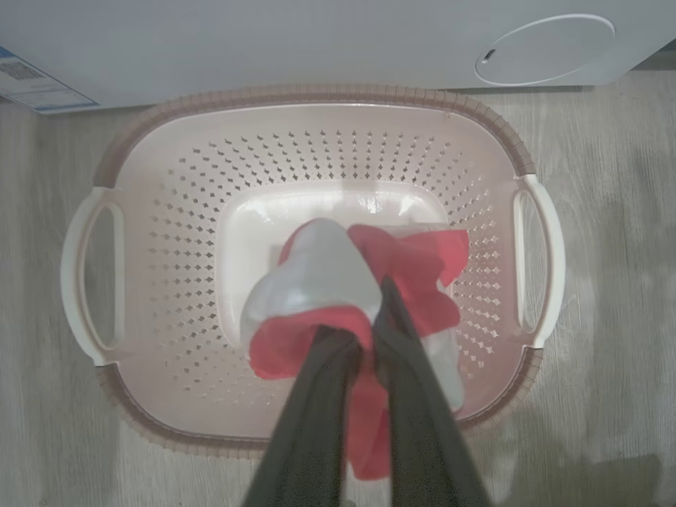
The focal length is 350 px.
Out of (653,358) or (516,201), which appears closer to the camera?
(516,201)

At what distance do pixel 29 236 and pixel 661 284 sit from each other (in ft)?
2.55

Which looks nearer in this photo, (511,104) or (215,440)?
(215,440)

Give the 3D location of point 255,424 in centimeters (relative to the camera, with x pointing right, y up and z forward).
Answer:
(-6.1, -12.8, 26.1)

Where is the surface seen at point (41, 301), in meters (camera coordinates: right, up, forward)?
(-0.351, -0.058, 0.437)

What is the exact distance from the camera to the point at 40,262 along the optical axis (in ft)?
1.44

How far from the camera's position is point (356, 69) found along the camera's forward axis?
335 millimetres

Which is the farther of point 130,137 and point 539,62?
point 539,62

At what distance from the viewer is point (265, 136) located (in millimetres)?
307

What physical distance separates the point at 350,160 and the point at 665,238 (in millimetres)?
407

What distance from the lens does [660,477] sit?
0.37 meters

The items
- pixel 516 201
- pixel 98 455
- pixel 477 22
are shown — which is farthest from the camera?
pixel 98 455

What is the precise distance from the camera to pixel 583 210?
39.4cm

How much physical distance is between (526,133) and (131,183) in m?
0.42

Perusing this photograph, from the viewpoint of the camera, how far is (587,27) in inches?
10.51

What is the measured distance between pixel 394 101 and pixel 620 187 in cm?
33.9

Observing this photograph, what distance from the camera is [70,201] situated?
44.0cm

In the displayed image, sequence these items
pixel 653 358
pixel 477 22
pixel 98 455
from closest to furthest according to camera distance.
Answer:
pixel 477 22, pixel 653 358, pixel 98 455

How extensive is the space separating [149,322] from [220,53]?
0.772 ft

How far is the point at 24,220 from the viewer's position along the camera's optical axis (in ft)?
1.46

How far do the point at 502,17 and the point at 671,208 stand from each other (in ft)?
1.13

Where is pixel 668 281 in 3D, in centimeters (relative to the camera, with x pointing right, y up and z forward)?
(41.4, -3.4, 38.1)

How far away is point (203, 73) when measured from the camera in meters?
0.34
